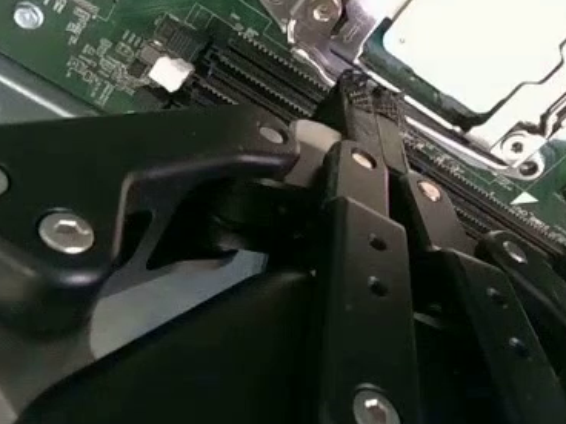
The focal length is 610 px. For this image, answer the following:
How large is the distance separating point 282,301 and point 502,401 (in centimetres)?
3.0

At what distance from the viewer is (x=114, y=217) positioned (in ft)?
0.25

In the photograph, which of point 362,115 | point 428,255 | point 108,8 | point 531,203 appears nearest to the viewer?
point 428,255

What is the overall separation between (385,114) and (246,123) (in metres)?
0.05

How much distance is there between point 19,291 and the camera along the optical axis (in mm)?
68

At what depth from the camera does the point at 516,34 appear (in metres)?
0.15

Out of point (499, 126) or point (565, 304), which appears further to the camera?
point (499, 126)

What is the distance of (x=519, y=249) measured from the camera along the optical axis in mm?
118

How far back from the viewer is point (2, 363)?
0.07m

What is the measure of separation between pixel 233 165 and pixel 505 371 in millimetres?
51

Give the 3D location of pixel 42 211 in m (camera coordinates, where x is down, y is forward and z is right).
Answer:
(0.000, 0.073, -0.028)

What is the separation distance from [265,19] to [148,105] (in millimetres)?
39

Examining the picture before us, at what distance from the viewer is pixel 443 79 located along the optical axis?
6.28 inches

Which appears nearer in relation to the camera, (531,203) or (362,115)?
(362,115)

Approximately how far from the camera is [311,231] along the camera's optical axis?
0.342 ft

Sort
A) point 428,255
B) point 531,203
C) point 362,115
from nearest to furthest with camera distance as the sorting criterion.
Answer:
1. point 428,255
2. point 362,115
3. point 531,203

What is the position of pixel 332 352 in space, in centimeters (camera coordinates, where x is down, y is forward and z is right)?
(1.6, 6.9, 0.6)

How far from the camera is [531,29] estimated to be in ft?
0.49

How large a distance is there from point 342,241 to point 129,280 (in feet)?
0.11

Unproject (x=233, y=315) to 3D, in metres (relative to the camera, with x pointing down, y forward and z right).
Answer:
(0.013, 0.078, -0.006)

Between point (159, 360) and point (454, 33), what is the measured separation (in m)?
0.12

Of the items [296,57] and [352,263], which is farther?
[296,57]

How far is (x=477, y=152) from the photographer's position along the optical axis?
180 mm
